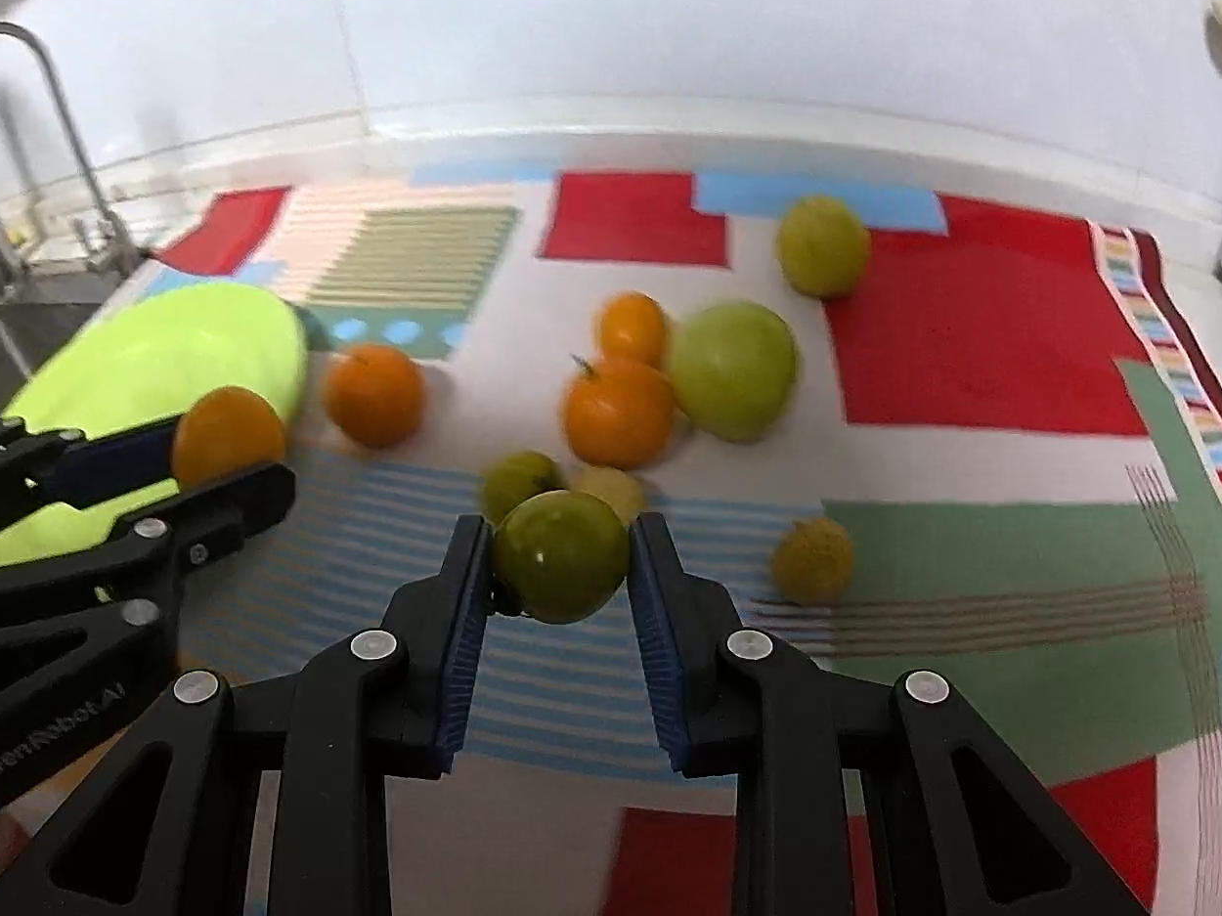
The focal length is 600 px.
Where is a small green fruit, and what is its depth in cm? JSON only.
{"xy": [526, 474], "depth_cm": 18.9}
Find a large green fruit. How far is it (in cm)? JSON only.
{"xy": [732, 355], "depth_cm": 19.7}
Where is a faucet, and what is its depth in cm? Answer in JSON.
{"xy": [108, 244], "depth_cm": 38.5}
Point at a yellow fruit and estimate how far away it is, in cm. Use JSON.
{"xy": [813, 558], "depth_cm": 15.7}
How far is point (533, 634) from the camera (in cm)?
17.1
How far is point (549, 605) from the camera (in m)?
0.108
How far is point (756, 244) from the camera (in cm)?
31.7
